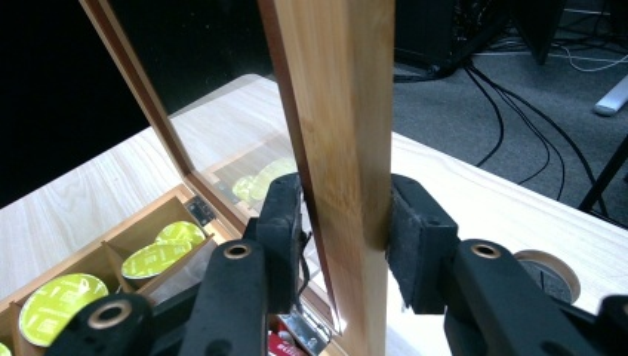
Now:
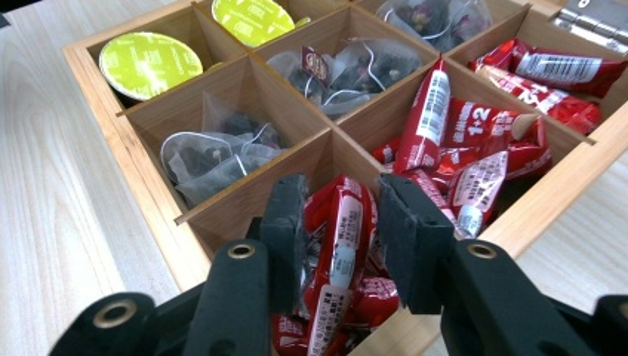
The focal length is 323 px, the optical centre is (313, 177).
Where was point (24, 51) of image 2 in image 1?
out of view
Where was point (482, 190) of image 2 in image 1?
out of view
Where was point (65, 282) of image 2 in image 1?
out of view
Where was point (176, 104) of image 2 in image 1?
out of view
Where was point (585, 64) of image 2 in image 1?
out of view
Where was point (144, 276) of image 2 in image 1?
out of view
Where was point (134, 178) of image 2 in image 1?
out of view
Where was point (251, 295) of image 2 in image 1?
on the gripper
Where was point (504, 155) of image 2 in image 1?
out of view
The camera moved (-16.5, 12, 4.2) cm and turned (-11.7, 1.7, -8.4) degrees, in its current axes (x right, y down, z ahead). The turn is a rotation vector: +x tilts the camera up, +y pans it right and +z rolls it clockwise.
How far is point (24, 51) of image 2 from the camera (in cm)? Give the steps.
Match in image 1: out of view, so can't triangulate
Depth by eye: about 31.9 cm
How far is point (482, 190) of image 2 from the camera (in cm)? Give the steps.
Match in image 1: out of view, so can't triangulate
Depth by eye: about 11.5 cm
